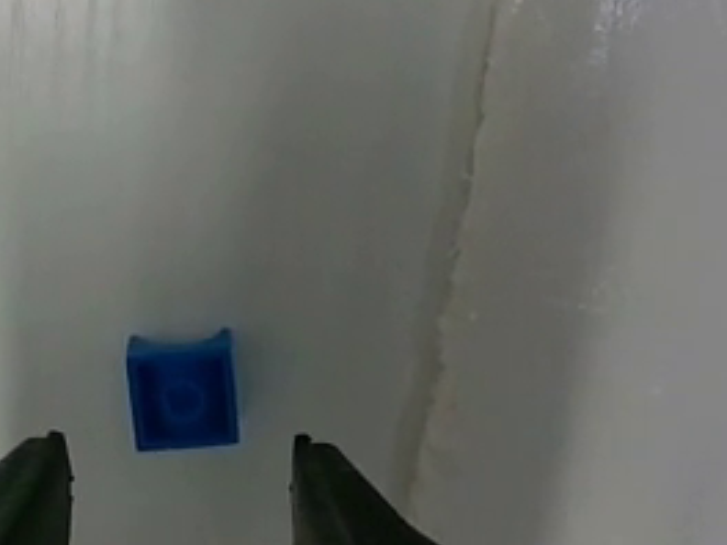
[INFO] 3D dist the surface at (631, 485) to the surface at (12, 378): 9.9 centimeters
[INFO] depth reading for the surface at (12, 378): 16.2 centimeters
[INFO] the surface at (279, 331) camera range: 16.5 centimeters
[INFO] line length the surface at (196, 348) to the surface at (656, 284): 6.9 centimeters
